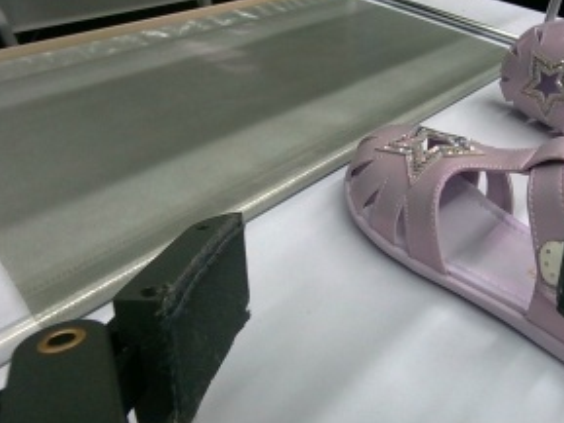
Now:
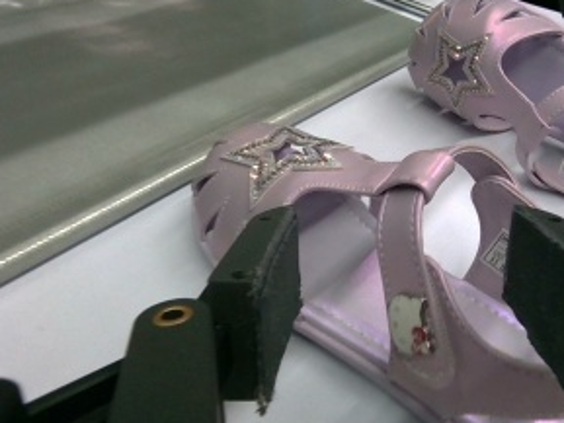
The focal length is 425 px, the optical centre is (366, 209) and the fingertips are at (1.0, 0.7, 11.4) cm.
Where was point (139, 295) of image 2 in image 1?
[310, 256]
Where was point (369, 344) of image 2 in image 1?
[506, 293]
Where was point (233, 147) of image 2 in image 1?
[384, 141]
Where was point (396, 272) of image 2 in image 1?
[546, 225]
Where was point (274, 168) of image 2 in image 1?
[426, 155]
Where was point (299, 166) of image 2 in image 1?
[447, 154]
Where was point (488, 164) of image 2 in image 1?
out of view
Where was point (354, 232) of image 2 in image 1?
[477, 213]
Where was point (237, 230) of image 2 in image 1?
[397, 203]
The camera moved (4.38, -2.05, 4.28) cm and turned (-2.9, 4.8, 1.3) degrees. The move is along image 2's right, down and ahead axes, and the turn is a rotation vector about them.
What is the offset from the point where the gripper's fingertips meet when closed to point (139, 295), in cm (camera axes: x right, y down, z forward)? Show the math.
In image 1: (310, 256)
Lens distortion: small
With the camera's turn undone = (310, 256) rotated by (2.9, -4.8, -1.3) degrees = (274, 237)
Parallax in x = 274 - 139 = 135 px
Pixels from centre = 274 - 366 = -92 px
Depth = (focal length × move right - pixels from centre × move ahead) / parallax = (425 × 4.38 - (-92) × 4.28) / 135 = (1861.5 - (-393.76)) / 135 = 2255.26 / 135 = 16.7 cm
Right of the camera = (x - centre x) × depth / focal length = (139 - 366) × 16.7 / 425 = -8.9 cm
Down from the camera = (y - centre y) × depth / focal length = (295 - 209) × 16.7 / 425 = 3.4 cm
From the fingertips = (right, down, depth) - fingertips = (-8.9, 3.4, 16.7) - (1.0, 0.7, 11.4) = (-9.9, 2.7, 5.3) cm
Between the fingers? no
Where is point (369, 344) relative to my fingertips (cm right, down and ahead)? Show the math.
In image 1: (506, 293)
Lens distortion: small
With the camera's turn undone = (506, 293) rotated by (2.9, -4.8, -1.3) degrees = (468, 266)
Parallax in x = 468 - 369 = 99 px
Pixels from centre = 468 - 366 = 102 px
Depth = (focal length × move right - pixels from centre × move ahead) / parallax = (425 × 4.38 - 102 × 4.28) / 99 = (1861.5 - 436.56) / 99 = 1424.94 / 99 = 14.4 cm
Right of the camera = (x - centre x) × depth / focal length = (369 - 366) × 14.4 / 425 = 0.1 cm
Down from the camera = (y - centre y) × depth / focal length = (344 - 209) × 14.4 / 425 = 4.6 cm
From the fingertips = (right, down, depth) - fingertips = (0.1, 4.6, 14.4) - (1.0, 0.7, 11.4) = (-0.9, 3.9, 3.0) cm
Between the fingers? no
